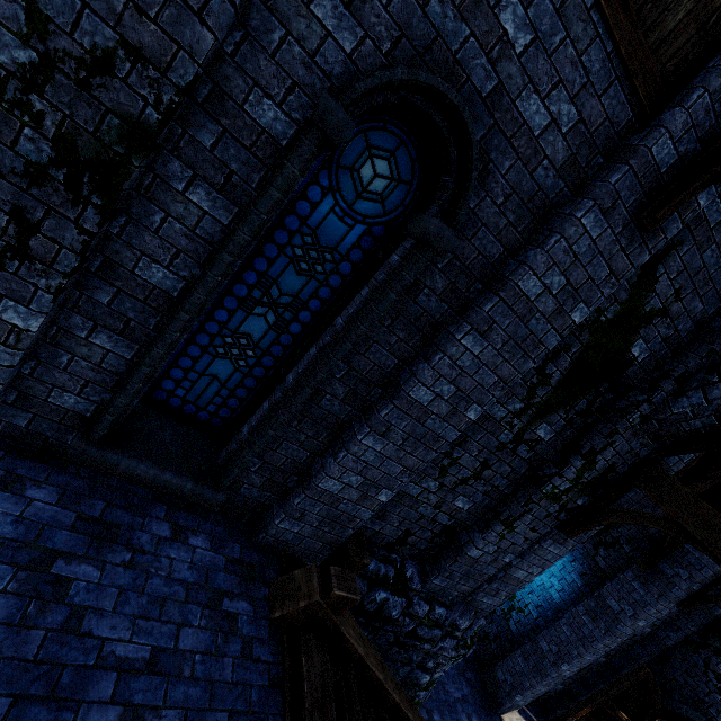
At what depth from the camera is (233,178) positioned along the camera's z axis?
275cm

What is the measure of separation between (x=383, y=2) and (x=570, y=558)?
12447 mm

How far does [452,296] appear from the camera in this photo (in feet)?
11.9

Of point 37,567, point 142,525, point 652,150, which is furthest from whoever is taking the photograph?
point 142,525

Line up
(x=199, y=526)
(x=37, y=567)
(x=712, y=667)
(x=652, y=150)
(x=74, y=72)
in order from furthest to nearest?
(x=712, y=667) → (x=199, y=526) → (x=652, y=150) → (x=37, y=567) → (x=74, y=72)

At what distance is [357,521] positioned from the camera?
4520 mm

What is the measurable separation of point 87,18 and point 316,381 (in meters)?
2.76

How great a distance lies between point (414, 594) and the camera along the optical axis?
5.59 m

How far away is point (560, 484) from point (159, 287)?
550 cm

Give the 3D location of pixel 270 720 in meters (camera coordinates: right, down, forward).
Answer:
(-0.77, 3.10, 3.11)

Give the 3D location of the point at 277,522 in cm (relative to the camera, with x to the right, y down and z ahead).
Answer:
(-97, 190, 424)

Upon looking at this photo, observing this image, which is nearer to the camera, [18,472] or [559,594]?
[18,472]

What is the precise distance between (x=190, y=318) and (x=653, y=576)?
37.1 feet

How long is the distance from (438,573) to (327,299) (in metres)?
4.60

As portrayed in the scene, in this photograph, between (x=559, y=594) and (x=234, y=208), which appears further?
(x=559, y=594)

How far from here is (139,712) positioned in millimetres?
2582

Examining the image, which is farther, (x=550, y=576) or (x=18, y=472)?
(x=550, y=576)

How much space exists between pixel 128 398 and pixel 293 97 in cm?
274

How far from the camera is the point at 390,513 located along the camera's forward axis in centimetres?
504

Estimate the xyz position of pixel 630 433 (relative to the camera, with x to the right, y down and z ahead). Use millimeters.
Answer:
(3652, 983, 4879)

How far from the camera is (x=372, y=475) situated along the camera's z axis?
13.8 ft

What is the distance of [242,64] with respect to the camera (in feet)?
8.03

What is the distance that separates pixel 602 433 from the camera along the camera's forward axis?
4.89m
